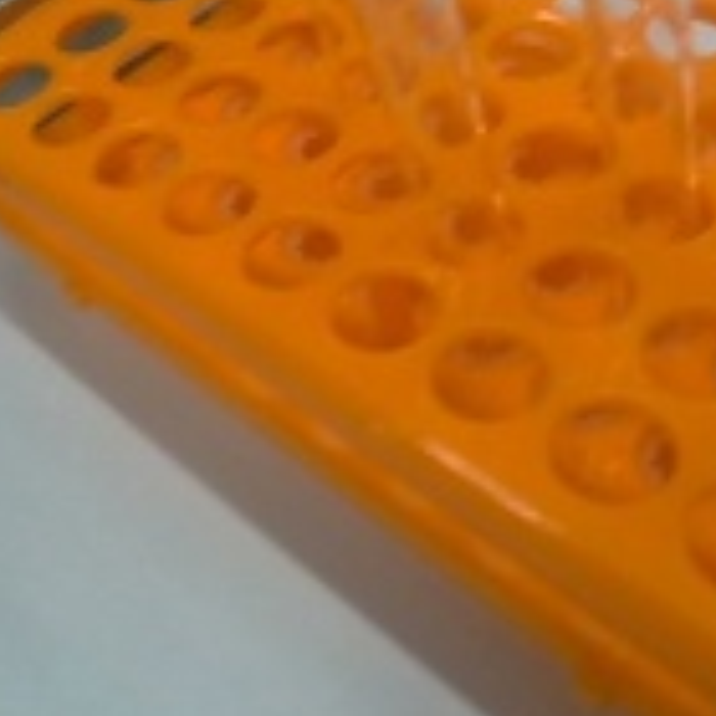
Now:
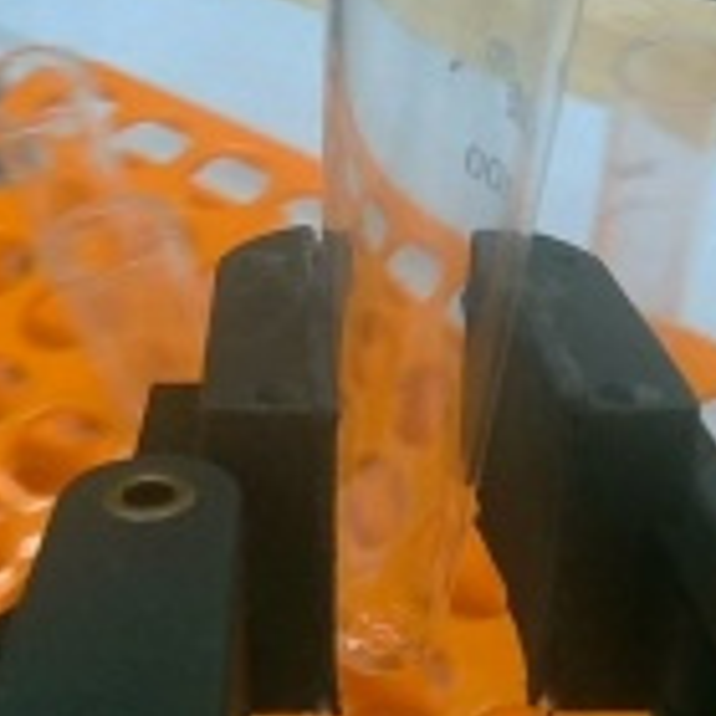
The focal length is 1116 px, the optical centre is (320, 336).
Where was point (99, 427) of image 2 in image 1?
[324, 121]
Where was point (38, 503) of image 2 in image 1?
[273, 174]
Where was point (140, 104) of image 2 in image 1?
out of view
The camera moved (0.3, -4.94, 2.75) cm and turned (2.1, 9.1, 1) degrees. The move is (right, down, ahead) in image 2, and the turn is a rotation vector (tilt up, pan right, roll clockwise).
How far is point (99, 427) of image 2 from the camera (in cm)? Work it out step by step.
Match in image 1: (324, 121)
Lens distortion: small
Corrected for the turn = (324, 121) rotated by (-2.1, -9.1, -1) degrees = (142, 162)
Disparity in y = 162 − 427 = -265 px
Pixels from centre = 162 − 336 = -174 px
Depth = (focal length × move down − pixels from centre × move ahead) / disparity = (1116 × (-4.94) − (-174) × 2.75) / (-265) = (-5513.04 − (-478.5)) / (-265) = -5034.54 / (-265) = 19.0 cm
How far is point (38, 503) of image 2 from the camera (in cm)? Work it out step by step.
Match in image 1: (273, 174)
Lens distortion: small
Corrected for the turn = (273, 174) rotated by (-2.1, -9.1, -1) degrees = (91, 215)
Disparity in y = 215 − 503 = -288 px
Pixels from centre = 215 − 336 = -121 px
Depth = (focal length × move down − pixels from centre × move ahead) / disparity = (1116 × (-4.94) − (-121) × 2.75) / (-288) = (-5513.04 − (-332.75)) / (-288) = -5180.29 / (-288) = 18.0 cm
